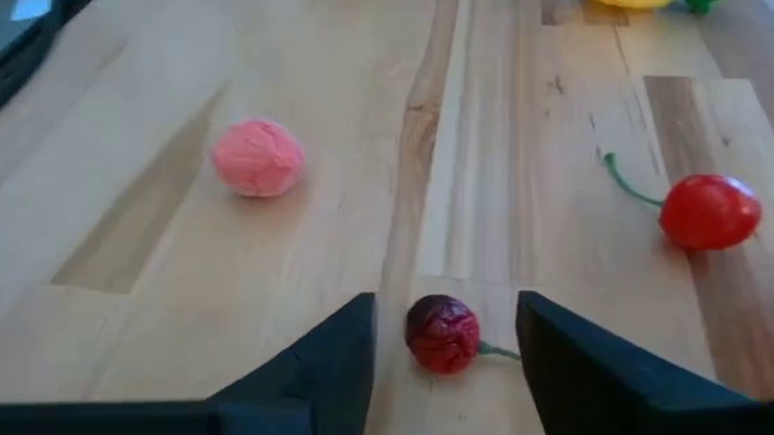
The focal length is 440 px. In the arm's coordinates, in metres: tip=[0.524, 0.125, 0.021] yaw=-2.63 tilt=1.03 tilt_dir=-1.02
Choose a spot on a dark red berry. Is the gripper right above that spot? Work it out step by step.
Dark red berry: at (443, 334)
Going straight down, the gripper lands at: (450, 324)
Error right in the image ≈ -0.001 m
Error up in the image ≈ -0.003 m
Image right, in the arm's axes = (cos(yaw), sin(yaw)) = (cos(-2.63), sin(-2.63)) = (-0.872, -0.490)
Image up, in the arm's axes = (-sin(yaw), cos(yaw)) = (0.490, -0.872)
Move = error right * image right + error up * image up = -0.001 * (-0.872, -0.490) + (-0.003) * (0.490, -0.872) = (-0.001, 0.003) m
New position = tip + move = (0.524, 0.125) + (-0.001, 0.003) = (0.523, 0.128) m
Length of the move = sqrt((-0.001)^2 + 0.003^2) = 0.003 m
Lined up (within 0.02 m)? 0.003 < 0.02, so yes
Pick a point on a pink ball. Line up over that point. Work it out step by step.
Pink ball: at (257, 156)
Going straight down, the gripper lands at: (450, 324)
Error right in the image ≈ -0.062 m
Error up in the image ≈ 0.059 m
Image right, in the arm's axes = (cos(yaw), sin(yaw)) = (cos(-2.63), sin(-2.63)) = (-0.872, -0.490)
Image up, in the arm's axes = (-sin(yaw), cos(yaw)) = (0.490, -0.872)
Move = error right * image right + error up * image up = -0.062 * (-0.872, -0.490) + 0.059 * (0.490, -0.872) = (0.083, -0.021) m
New position = tip + move = (0.524, 0.125) + (0.083, -0.021) = (0.607, 0.104) m
Length of the move = sqrt(0.083^2 + (-0.021)^2) = 0.086 m
Lined up already (within 0.02 m)? 0.086 >= 0.02, so no
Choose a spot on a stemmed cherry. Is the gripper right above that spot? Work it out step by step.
Stemmed cherry: at (707, 212)
Going straight down, the gripper lands at: (450, 324)
Error right in the image ≈ 0.078 m
Error up in the image ≈ 0.031 m
Image right, in the arm's axes = (cos(yaw), sin(yaw)) = (cos(-2.63), sin(-2.63)) = (-0.872, -0.490)
Image up, in the arm's axes = (-sin(yaw), cos(yaw)) = (0.490, -0.872)
Move = error right * image right + error up * image up = 0.078 * (-0.872, -0.490) + 0.031 * (0.490, -0.872) = (-0.053, -0.065) m
New position = tip + move = (0.524, 0.125) + (-0.053, -0.065) = (0.471, 0.060) m
Length of the move = sqrt((-0.053)^2 + (-0.065)^2) = 0.084 m
Lined up (within 0.02 m)? 0.084 >= 0.02, so no
